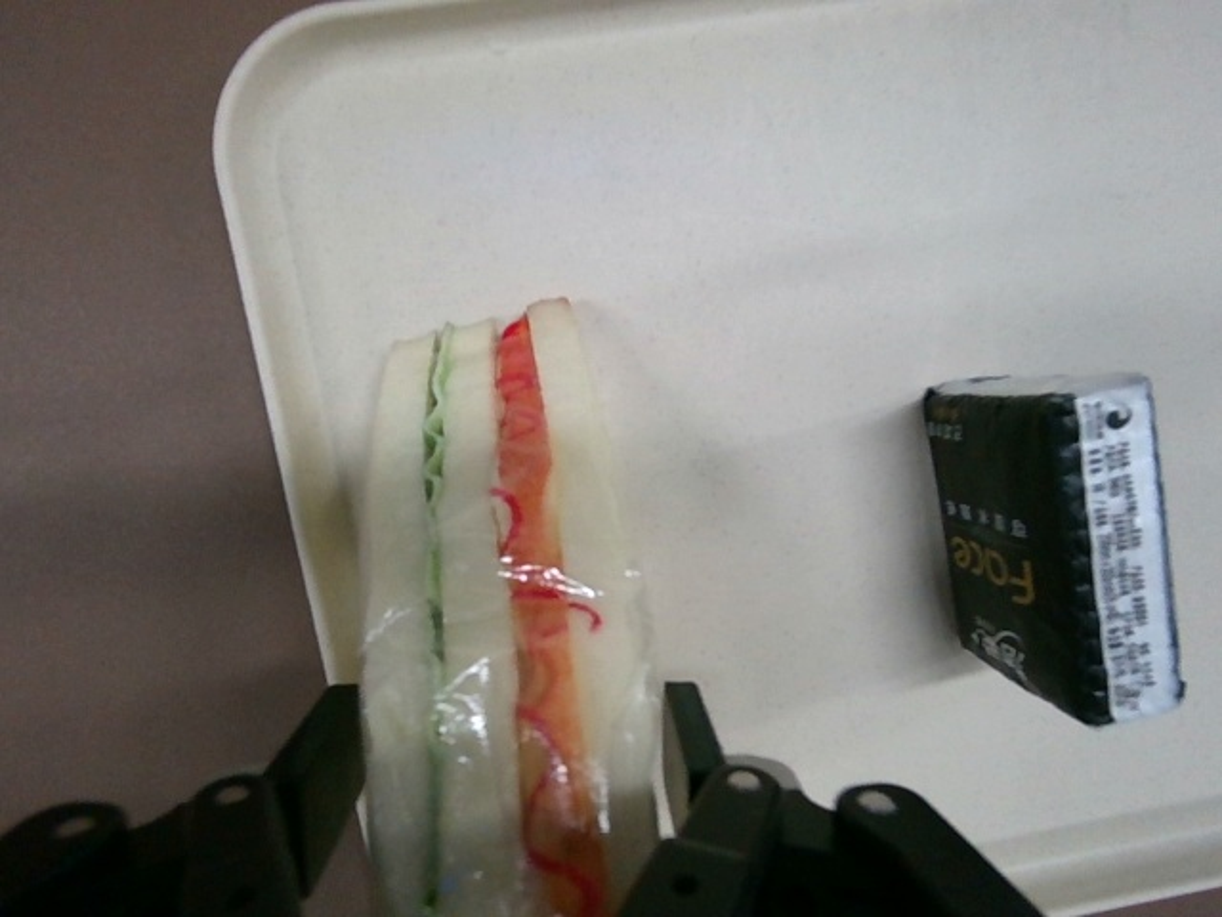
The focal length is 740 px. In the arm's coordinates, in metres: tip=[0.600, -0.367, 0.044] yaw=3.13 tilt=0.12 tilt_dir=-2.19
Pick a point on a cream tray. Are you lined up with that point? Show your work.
Cream tray: pixel (802, 191)
Going straight down, the gripper lands at: (561, 705)
Error right in the picture ≈ 0.066 m
Error up in the picture ≈ 0.122 m
Picture right, in the arm's axes = (cos(yaw), sin(yaw)) = (cos(3.13), sin(3.13)) = (-1.000, 0.012)
Picture up, in the arm's axes = (-sin(yaw), cos(yaw)) = (-0.012, -1.000)
Move = error right × picture right + error up × picture up = 0.066 × (-1.000, 0.012) + 0.122 × (-0.012, -1.000) = (-0.067, -0.121) m
Target = tip + move = (0.600, -0.367) + (-0.067, -0.121) = (0.533, -0.488) m
Distance to move = √((-0.067)² + (-0.121)²) = 0.138 m
Lined up (within 0.02 m)? 0.138 ≥ 0.02, so no
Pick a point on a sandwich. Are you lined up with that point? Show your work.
Sandwich: pixel (506, 612)
Going straight down, the gripper lands at: (561, 705)
Error right in the picture ≈ -0.009 m
Error up in the picture ≈ 0.028 m
Picture right, in the arm's axes = (cos(yaw), sin(yaw)) = (cos(3.13), sin(3.13)) = (-1.000, 0.012)
Picture up, in the arm's axes = (-sin(yaw), cos(yaw)) = (-0.012, -1.000)
Move = error right × picture right + error up × picture up = -0.009 × (-1.000, 0.012) + 0.028 × (-0.012, -1.000) = (0.009, -0.028) m
Target = tip + move = (0.600, -0.367) + (0.009, -0.028) = (0.609, -0.395) m
Distance to move = √(0.009² + (-0.028)²) = 0.029 m
Lined up (within 0.02 m)? 0.029 ≥ 0.02, so no
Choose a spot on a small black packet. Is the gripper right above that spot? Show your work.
Small black packet: pixel (1051, 545)
Going straight down, the gripper lands at: (561, 705)
Error right in the picture ≈ 0.103 m
Error up in the picture ≈ 0.035 m
Picture right, in the arm's axes = (cos(yaw), sin(yaw)) = (cos(3.13), sin(3.13)) = (-1.000, 0.012)
Picture up, in the arm's axes = (-sin(yaw), cos(yaw)) = (-0.012, -1.000)
Move = error right × picture right + error up × picture up = 0.103 × (-1.000, 0.012) + 0.035 × (-0.012, -1.000) = (-0.103, -0.034) m
Target = tip + move = (0.600, -0.367) + (-0.103, -0.034) = (0.497, -0.401) m
Distance to move = √((-0.103)² + (-0.034)²) = 0.108 m
Lined up (within 0.02 m)? 0.108 ≥ 0.02, so no
